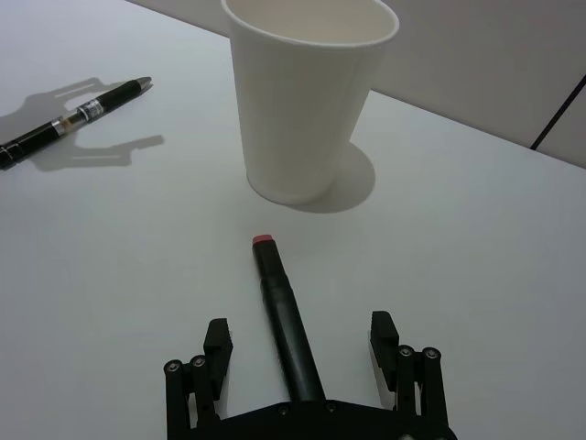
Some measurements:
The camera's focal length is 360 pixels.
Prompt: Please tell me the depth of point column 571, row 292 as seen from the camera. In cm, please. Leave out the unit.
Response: 24.2

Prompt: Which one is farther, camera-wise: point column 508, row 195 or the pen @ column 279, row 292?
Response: point column 508, row 195

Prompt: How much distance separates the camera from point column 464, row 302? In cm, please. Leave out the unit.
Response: 22.7

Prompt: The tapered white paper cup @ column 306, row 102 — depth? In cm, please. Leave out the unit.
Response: 18.7

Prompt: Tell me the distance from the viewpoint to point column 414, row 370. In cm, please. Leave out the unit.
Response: 14.6

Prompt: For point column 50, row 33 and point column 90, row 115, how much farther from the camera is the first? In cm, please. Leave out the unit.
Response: 9.6

